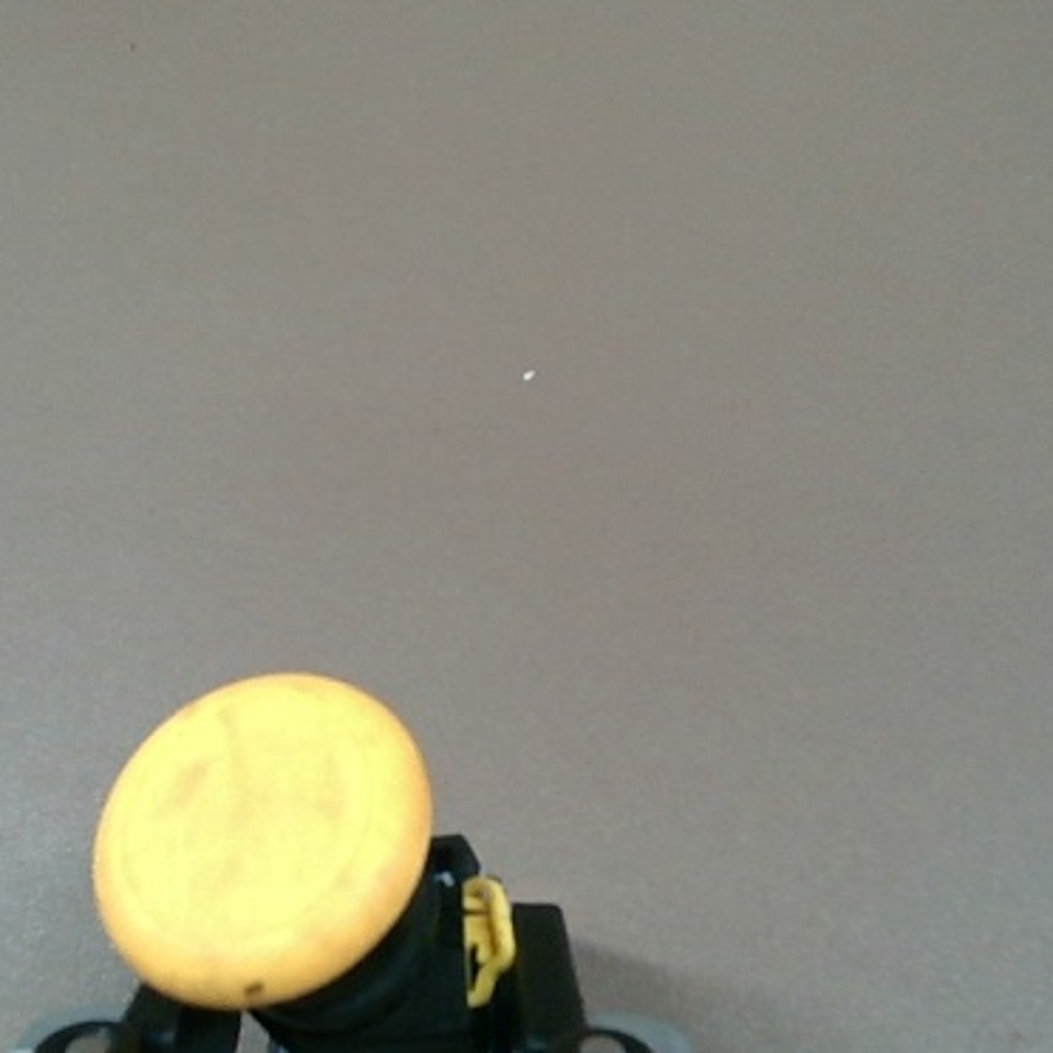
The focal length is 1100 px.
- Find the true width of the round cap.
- Approximately 3.5 cm.
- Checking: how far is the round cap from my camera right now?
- Approximately 10.6 cm.
